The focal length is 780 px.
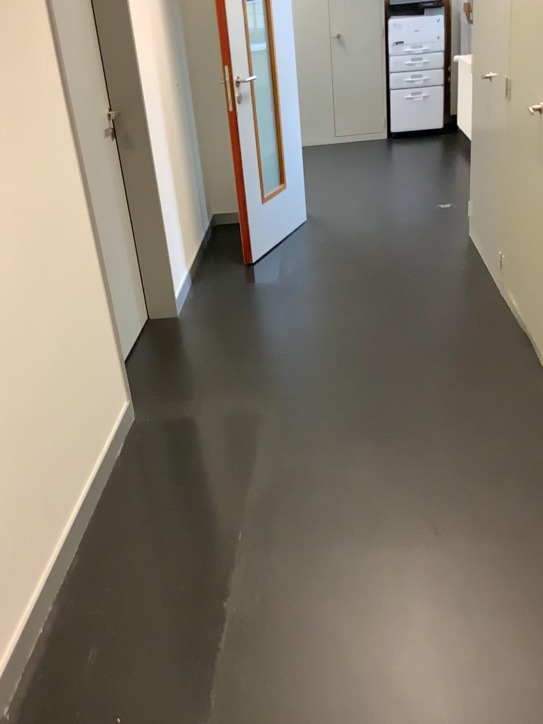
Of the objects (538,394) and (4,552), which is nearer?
(4,552)

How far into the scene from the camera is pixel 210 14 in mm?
4374

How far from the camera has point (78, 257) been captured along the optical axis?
2.61m

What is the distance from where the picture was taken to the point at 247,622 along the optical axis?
2.04 metres

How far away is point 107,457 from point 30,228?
0.94 m

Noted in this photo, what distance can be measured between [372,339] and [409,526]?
1344 millimetres

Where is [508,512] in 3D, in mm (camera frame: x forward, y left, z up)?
(2329, -706, -446)

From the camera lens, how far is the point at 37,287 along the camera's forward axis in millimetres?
2213

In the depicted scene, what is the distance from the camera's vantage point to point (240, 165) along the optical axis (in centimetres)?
437

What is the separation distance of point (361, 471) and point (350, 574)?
511mm

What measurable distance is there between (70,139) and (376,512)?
159 centimetres

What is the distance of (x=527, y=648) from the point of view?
186 cm

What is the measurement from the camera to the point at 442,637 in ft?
6.29

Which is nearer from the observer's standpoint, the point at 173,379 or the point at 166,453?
the point at 166,453

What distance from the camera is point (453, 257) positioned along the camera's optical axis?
440 centimetres

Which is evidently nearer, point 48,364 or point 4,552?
point 4,552

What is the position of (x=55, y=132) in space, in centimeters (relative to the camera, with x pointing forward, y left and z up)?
(246, 68, 72)

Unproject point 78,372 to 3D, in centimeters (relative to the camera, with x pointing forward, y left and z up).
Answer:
(254, 63, -3)

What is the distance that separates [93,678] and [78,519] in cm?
65

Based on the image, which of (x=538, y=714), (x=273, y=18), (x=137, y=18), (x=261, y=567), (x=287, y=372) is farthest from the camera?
(x=273, y=18)

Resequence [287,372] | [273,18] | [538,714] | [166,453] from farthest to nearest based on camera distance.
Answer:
[273,18] → [287,372] → [166,453] → [538,714]

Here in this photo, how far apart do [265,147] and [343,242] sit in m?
0.74

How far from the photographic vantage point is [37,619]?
209 cm
